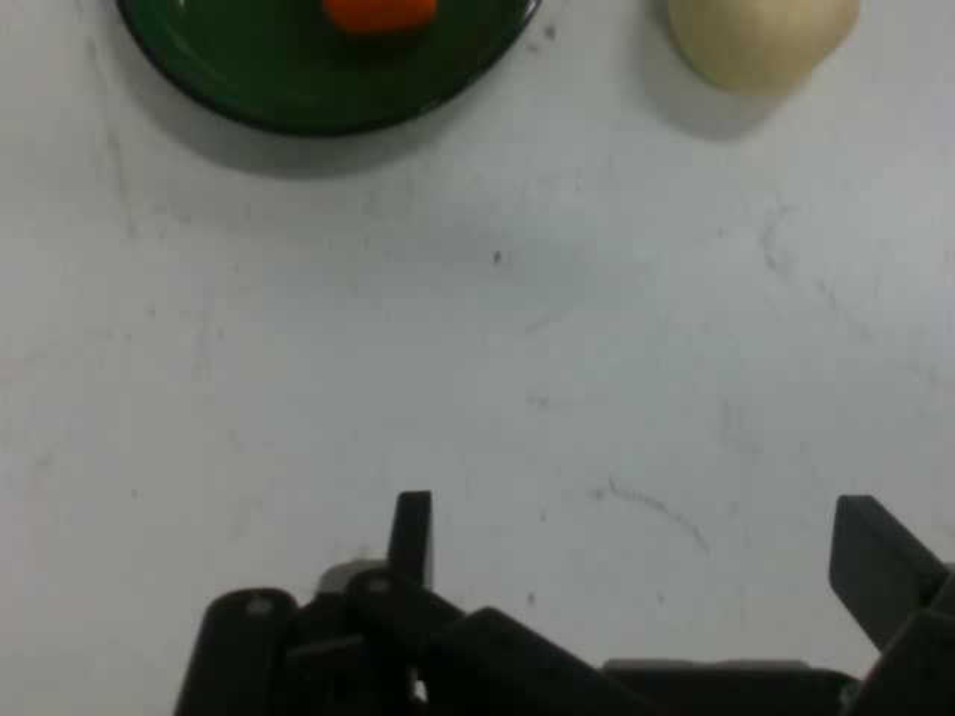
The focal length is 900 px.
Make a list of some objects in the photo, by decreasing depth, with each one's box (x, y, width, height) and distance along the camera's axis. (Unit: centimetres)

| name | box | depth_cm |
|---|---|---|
| green plate | [118, 0, 422, 136] | 44.9 |
| pale yellow round object | [668, 0, 192, 94] | 38.3 |

